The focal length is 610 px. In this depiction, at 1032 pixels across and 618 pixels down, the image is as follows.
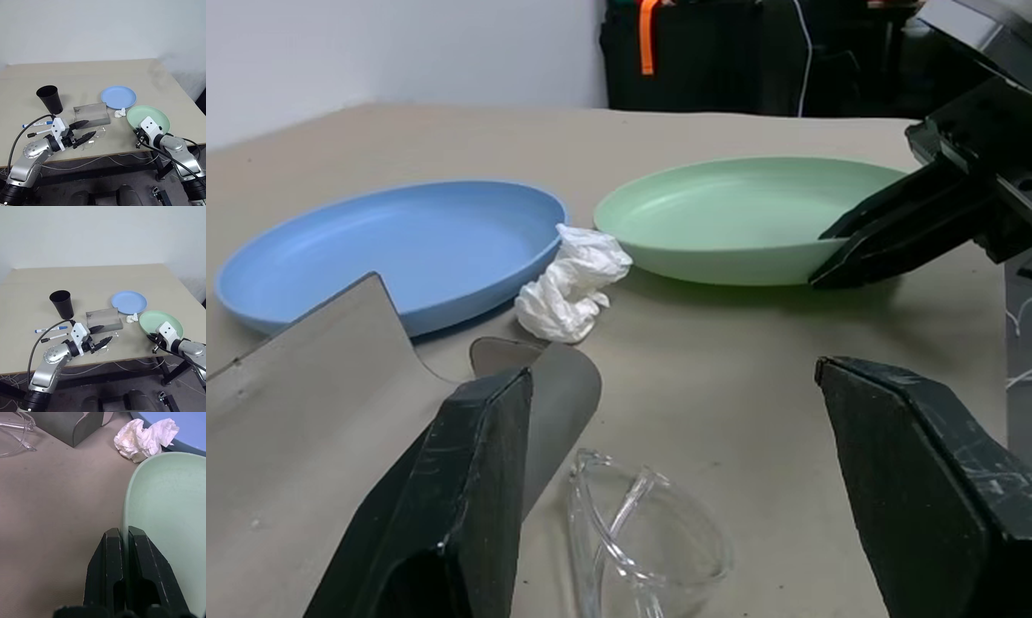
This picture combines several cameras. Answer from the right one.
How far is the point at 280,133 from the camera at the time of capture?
27.98 inches

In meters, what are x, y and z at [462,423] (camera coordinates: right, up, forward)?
(-0.019, -0.014, 0.074)

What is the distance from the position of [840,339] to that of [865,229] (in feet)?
0.155

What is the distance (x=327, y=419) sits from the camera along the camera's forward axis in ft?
0.711

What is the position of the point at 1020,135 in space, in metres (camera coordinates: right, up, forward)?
(0.136, 0.059, 0.206)

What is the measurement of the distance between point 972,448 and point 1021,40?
0.163 meters

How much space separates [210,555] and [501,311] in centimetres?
15.5

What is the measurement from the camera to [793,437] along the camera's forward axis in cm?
21.3

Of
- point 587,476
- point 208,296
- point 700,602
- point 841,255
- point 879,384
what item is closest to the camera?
point 879,384

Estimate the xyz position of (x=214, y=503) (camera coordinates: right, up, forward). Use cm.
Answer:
(-12.3, -5.9, 18.0)

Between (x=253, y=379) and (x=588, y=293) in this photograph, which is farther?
(x=588, y=293)

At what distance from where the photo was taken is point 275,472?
0.654ft

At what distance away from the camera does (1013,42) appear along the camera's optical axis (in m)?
0.176

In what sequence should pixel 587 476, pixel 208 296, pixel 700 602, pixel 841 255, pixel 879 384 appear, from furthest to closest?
pixel 208 296, pixel 841 255, pixel 587 476, pixel 700 602, pixel 879 384

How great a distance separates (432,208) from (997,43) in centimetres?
33.8

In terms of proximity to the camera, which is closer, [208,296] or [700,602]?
[700,602]

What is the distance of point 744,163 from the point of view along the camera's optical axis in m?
0.411

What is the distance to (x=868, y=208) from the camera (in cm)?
26.0

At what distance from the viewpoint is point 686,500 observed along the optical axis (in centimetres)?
19.2

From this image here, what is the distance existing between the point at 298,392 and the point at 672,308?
16.2 centimetres

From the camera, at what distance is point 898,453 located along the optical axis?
0.076m

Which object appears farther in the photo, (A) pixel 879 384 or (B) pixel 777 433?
(B) pixel 777 433

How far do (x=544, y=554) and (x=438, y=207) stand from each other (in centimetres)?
29.7
